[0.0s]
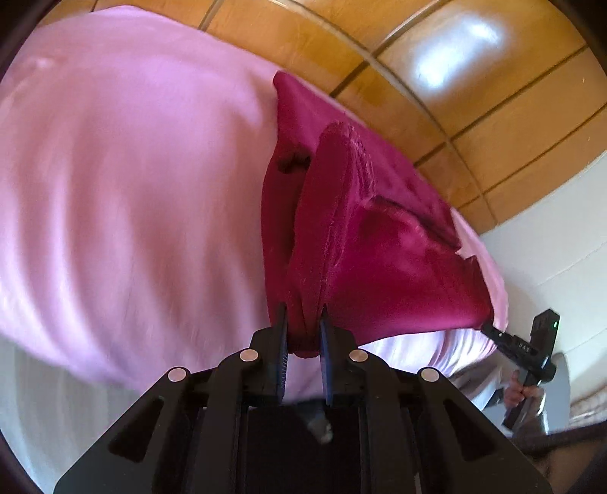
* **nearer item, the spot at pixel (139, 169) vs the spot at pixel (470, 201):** the spot at pixel (139, 169)
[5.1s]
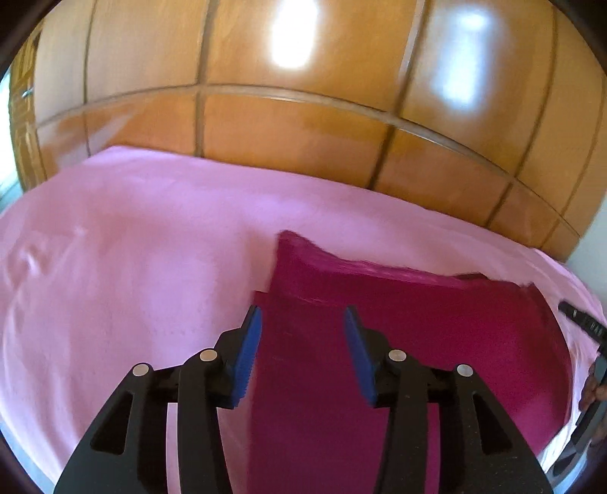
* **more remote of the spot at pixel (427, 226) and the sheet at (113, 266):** the spot at pixel (427, 226)
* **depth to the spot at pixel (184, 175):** 0.330 metres
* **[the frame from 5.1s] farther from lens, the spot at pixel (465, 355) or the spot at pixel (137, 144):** the spot at pixel (137, 144)
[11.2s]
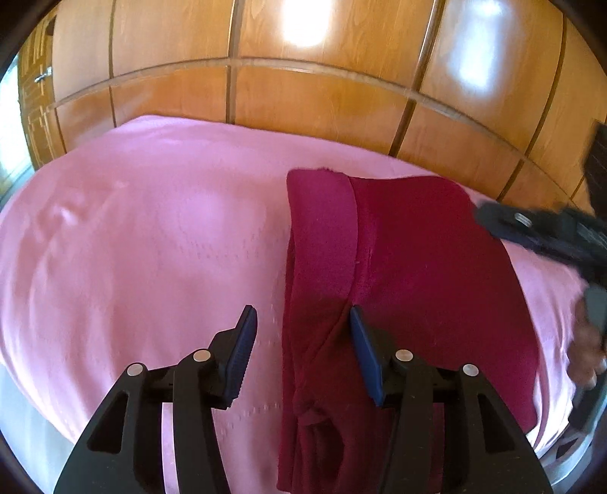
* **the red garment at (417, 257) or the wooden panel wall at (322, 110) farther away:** the wooden panel wall
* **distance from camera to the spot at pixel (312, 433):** 0.091 metres
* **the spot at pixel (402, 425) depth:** 0.045 metres
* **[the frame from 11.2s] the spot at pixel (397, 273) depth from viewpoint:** 0.155 metres
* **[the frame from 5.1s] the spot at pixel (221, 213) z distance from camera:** 0.268 metres
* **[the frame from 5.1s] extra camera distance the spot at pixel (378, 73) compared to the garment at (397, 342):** 0.149 metres
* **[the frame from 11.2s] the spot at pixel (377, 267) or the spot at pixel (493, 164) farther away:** the spot at pixel (493, 164)
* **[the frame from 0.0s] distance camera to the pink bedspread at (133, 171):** 0.115 metres
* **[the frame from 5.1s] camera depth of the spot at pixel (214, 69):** 0.319 metres
